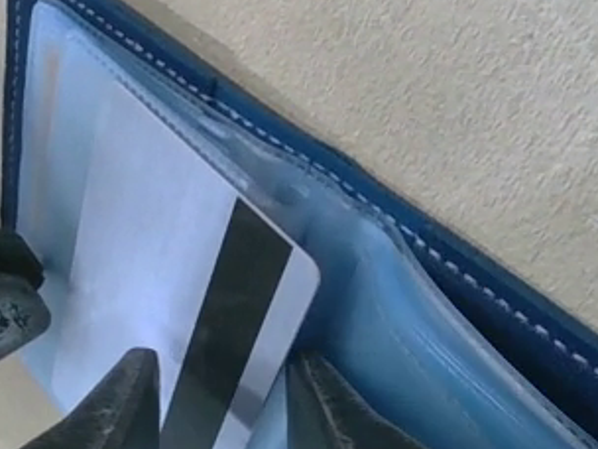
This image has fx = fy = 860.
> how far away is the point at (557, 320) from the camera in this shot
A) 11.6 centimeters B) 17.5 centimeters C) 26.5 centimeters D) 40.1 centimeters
A
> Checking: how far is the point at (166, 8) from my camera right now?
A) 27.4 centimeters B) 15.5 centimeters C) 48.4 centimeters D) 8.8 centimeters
B
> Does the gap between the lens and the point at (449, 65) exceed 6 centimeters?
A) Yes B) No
A
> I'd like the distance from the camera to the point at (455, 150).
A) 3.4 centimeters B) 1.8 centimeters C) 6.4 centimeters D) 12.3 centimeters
D
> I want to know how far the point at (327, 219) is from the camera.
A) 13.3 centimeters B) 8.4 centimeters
A
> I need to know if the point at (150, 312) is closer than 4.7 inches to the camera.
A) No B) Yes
A
